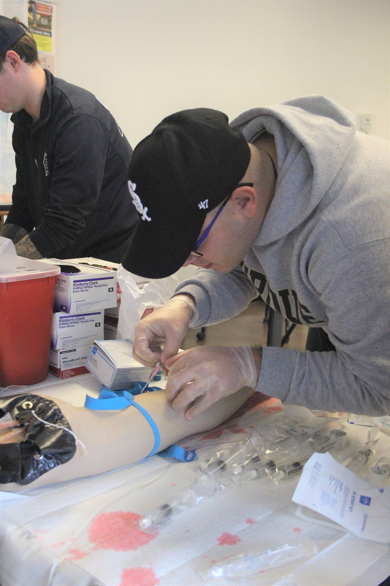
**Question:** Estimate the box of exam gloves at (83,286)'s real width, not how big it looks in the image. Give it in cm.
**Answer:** 11.5

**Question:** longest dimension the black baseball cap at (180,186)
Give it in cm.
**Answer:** 25.7

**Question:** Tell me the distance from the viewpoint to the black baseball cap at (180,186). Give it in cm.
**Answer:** 92.2

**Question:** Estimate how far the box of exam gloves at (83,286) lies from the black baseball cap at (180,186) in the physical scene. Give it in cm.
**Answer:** 41.5

